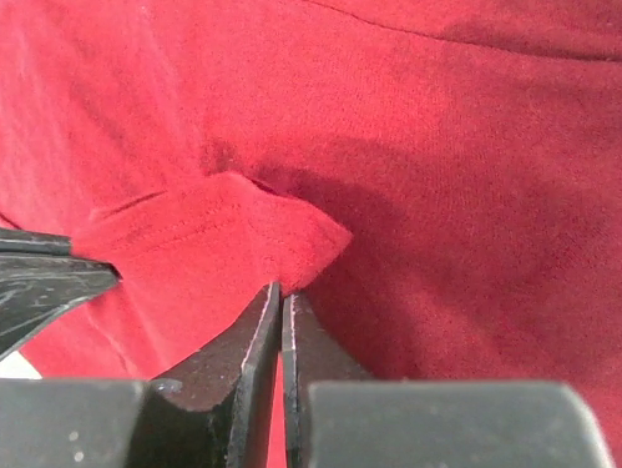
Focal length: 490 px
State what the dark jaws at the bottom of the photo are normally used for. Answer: They are used for gripping and holding things.
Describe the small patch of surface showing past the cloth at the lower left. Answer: A plain, bright white surface
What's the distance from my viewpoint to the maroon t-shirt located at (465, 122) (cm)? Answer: 14.8 centimetres
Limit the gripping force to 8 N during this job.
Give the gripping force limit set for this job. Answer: 8 N
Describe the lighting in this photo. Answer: Bright, with soft shadows
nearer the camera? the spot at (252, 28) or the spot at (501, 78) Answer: the spot at (501, 78)
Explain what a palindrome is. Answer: A palindrome is a word or phrase that reads the same forwards and backwards.
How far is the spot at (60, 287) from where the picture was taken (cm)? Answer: 19.0 centimetres
